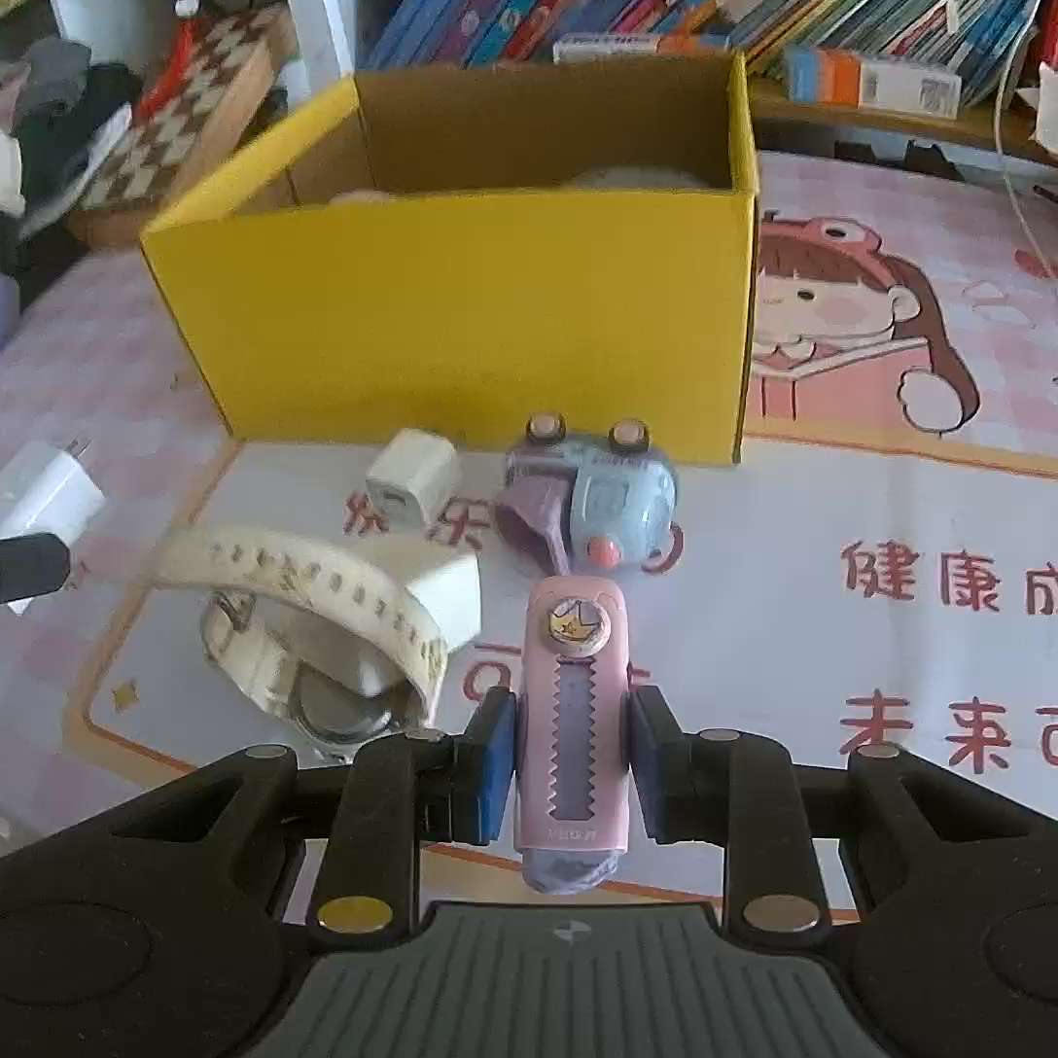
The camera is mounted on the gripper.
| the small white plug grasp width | 3.3 centimetres |
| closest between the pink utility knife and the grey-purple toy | The pink utility knife |
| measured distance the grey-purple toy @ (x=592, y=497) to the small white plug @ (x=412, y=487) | 7.1 centimetres |
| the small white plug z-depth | 26.4 centimetres |
